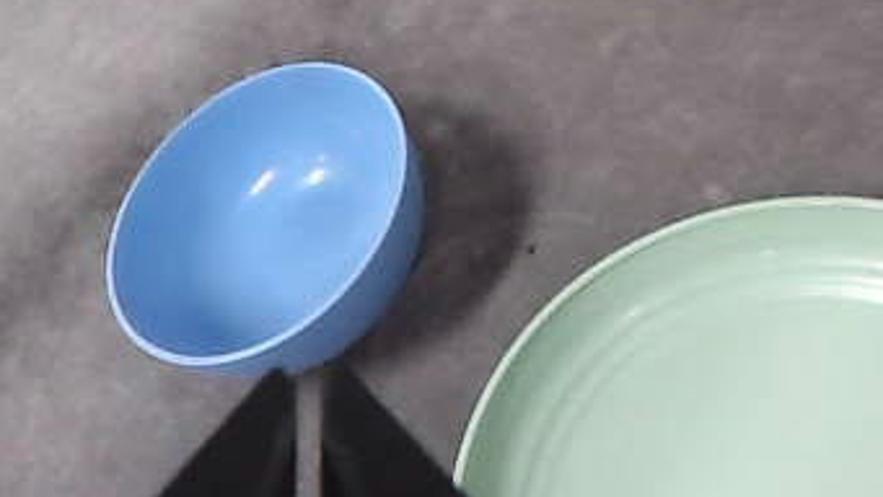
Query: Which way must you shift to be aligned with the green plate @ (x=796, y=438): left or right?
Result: Right
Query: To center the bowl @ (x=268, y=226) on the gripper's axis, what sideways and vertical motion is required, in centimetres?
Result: Left: 1.5 cm and down: 15.1 cm
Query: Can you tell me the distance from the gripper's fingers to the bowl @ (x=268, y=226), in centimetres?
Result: Approximately 38.1 cm
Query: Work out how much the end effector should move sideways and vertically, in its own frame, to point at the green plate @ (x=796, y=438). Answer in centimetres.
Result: Right: 14.4 cm and down: 13.8 cm
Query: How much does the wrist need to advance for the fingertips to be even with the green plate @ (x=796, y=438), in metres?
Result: Approximately 0.183 m
